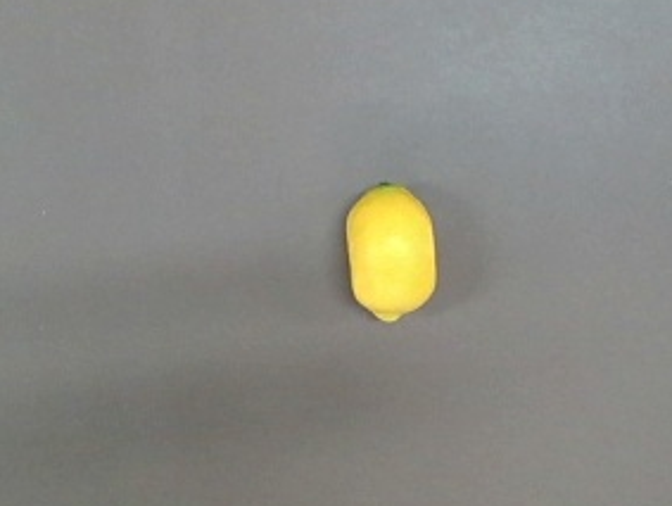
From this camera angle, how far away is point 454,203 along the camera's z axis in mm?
640

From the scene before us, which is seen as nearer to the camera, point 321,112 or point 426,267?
point 426,267

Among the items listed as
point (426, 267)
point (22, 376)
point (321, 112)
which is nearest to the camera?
point (426, 267)

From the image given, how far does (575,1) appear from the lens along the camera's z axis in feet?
2.01

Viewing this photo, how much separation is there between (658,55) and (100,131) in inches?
15.42

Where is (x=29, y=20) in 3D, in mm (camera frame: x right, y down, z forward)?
(-211, -162, 647)

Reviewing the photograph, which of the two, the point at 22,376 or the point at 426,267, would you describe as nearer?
the point at 426,267

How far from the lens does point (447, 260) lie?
0.65m

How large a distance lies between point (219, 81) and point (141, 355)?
0.663ft

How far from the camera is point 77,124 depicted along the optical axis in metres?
0.66

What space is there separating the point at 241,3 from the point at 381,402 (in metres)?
0.30

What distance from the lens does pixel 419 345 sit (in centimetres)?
65.6

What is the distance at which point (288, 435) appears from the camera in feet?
2.21

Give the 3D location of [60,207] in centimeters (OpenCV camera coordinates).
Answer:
(-19.2, -3.3, 66.5)

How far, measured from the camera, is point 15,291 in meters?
0.68

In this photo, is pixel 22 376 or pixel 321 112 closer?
pixel 321 112

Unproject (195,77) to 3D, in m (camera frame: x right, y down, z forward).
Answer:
(-0.096, -0.122, 0.643)

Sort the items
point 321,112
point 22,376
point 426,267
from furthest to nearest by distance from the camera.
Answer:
point 22,376
point 321,112
point 426,267

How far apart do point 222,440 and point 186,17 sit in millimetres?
300

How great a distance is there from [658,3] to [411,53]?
17.4cm

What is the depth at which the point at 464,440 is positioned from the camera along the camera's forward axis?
663 mm

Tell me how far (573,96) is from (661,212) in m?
0.10

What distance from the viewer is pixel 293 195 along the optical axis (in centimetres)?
64.9
